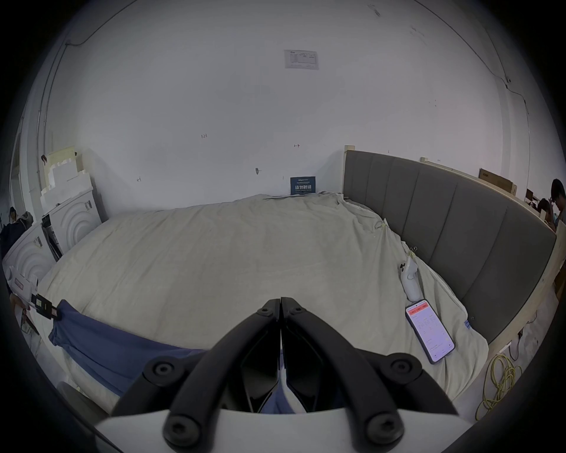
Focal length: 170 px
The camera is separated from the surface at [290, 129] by ninety-seven centimetres.
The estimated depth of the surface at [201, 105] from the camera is eighty-two centimetres.
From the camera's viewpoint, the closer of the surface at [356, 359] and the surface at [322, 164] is the surface at [356, 359].
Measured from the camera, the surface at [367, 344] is twenty-six centimetres away.
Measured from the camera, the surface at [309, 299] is thirty-seven centimetres away.
